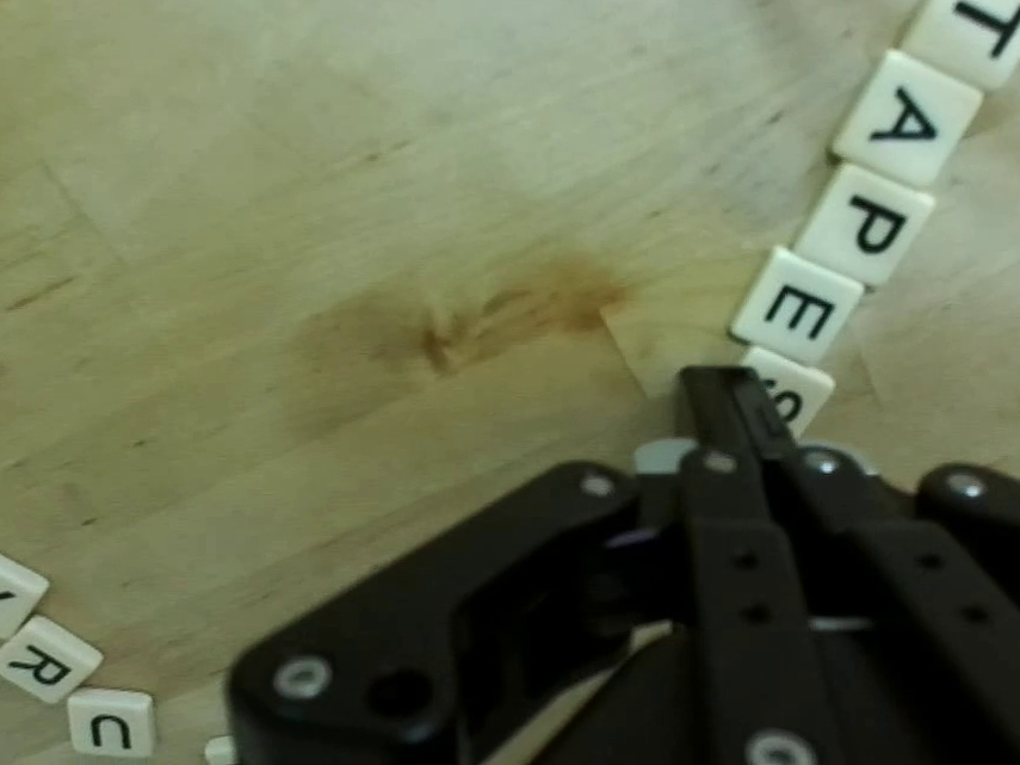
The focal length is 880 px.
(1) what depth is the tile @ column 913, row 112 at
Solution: 14.9 cm
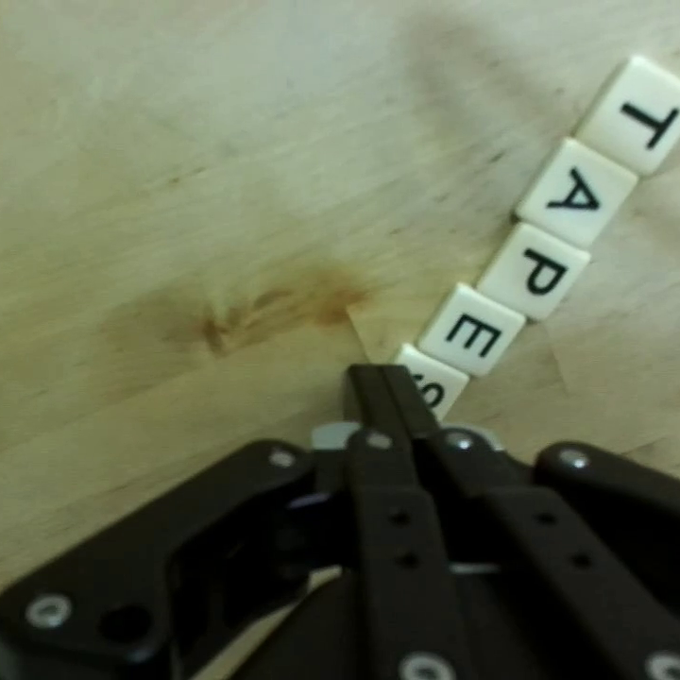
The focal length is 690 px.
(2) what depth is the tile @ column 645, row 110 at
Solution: 14.3 cm
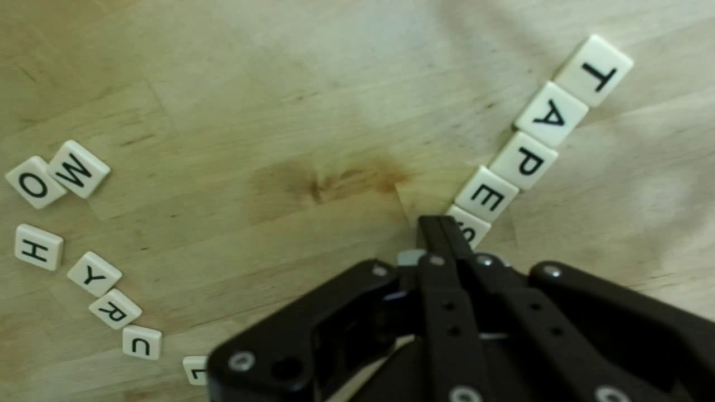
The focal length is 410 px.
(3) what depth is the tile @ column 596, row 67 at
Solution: 14.1 cm
